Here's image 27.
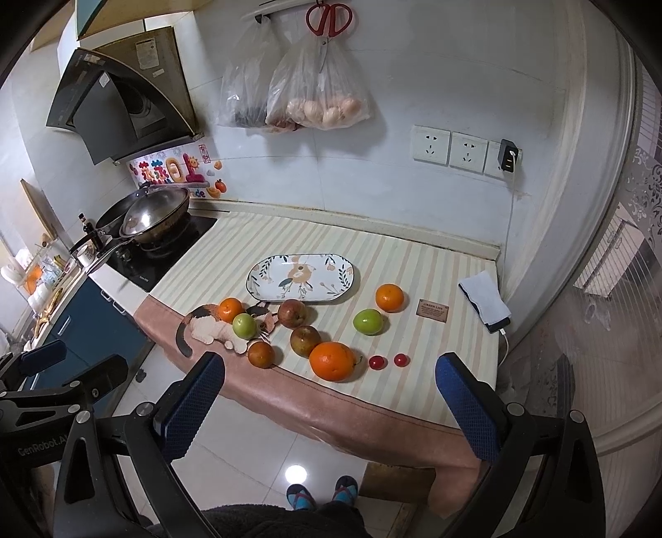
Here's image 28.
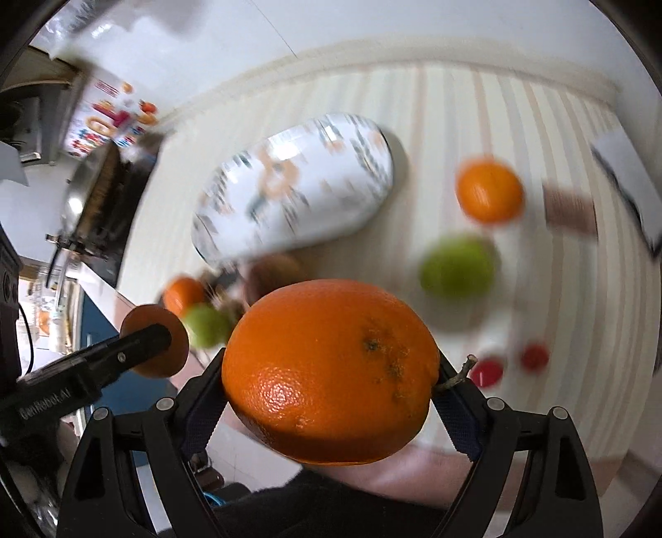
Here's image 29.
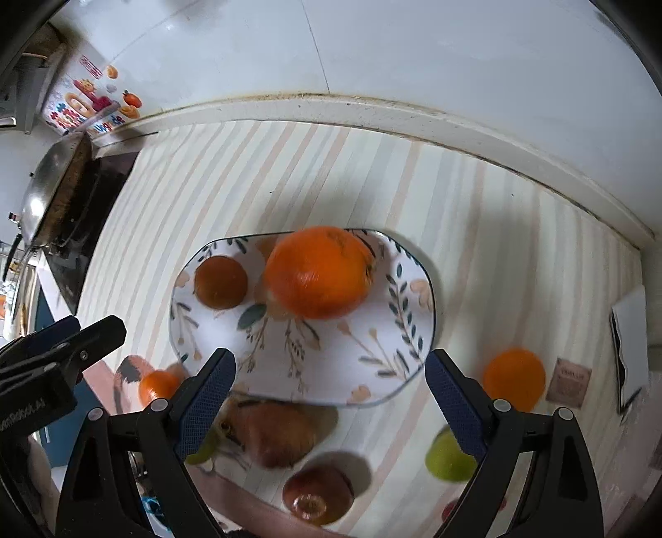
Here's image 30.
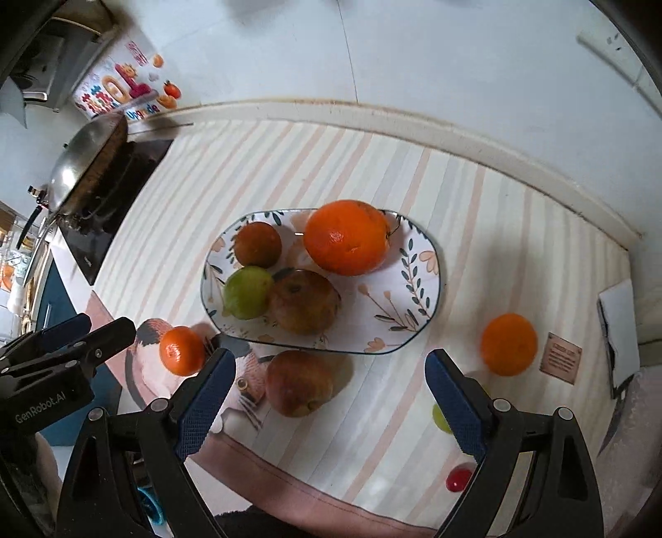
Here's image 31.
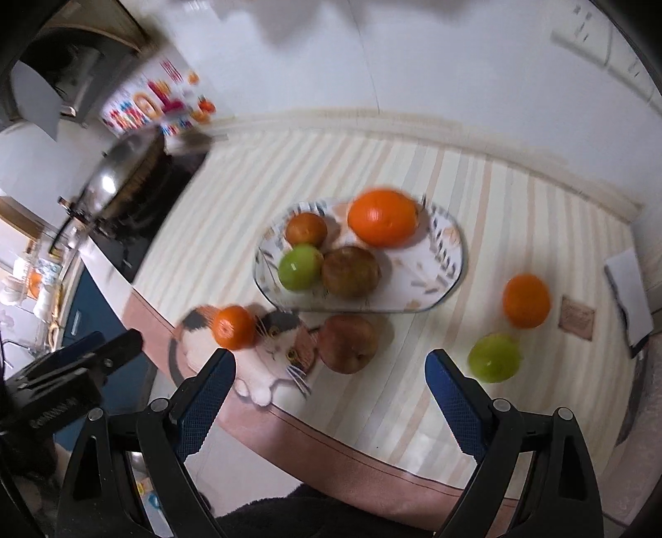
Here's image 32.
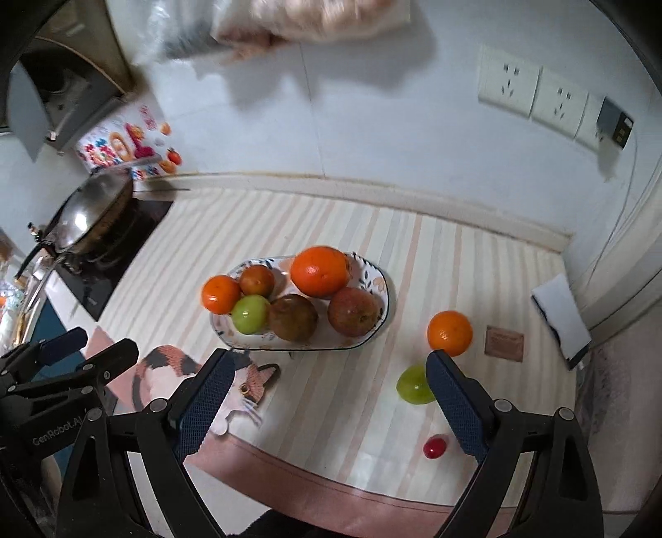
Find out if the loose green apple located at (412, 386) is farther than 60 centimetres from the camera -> no
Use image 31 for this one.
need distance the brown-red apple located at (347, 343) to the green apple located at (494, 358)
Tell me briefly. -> 15.5 centimetres
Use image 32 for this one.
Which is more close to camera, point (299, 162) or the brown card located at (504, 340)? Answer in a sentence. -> The brown card located at (504, 340) sits closer.
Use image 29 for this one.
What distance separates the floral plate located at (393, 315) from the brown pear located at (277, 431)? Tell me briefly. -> Approximately 14.4 centimetres.
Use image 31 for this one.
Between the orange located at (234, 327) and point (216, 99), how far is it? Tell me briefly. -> About 54.9 centimetres apart.
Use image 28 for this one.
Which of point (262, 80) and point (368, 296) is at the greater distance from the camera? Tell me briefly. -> Point (262, 80), by depth.
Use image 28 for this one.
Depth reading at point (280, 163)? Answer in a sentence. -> Its depth is about 30.9 centimetres.
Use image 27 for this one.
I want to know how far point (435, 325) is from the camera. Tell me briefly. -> 53.7 centimetres from the camera.
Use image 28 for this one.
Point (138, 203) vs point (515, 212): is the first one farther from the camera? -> yes
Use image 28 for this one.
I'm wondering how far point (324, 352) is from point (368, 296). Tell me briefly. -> 2.6 centimetres or so.
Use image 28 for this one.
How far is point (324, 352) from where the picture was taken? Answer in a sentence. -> That's 7.1 centimetres.
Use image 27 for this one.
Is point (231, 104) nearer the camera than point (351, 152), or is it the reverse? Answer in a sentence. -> That would be point (231, 104).
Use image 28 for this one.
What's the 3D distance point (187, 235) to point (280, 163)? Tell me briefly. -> approx 20.7 centimetres
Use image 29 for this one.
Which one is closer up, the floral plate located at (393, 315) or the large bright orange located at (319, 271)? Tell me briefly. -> the large bright orange
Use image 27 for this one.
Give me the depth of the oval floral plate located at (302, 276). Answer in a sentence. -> Its depth is about 67.1 centimetres.
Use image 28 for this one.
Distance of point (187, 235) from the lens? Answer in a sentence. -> The camera is 38.3 centimetres from point (187, 235).
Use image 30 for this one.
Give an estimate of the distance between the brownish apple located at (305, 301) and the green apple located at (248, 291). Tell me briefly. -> Around 6.3 centimetres.
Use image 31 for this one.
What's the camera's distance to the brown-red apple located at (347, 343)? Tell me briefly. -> Somewhere near 24.8 centimetres.
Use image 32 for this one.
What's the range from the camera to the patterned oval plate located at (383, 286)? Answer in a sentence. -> That's 37.2 centimetres.
